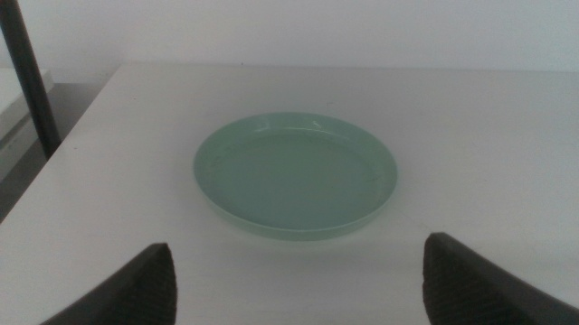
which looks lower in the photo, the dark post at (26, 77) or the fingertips the fingertips
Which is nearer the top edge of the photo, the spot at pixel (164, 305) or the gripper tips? the gripper tips
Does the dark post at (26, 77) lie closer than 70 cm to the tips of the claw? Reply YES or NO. YES
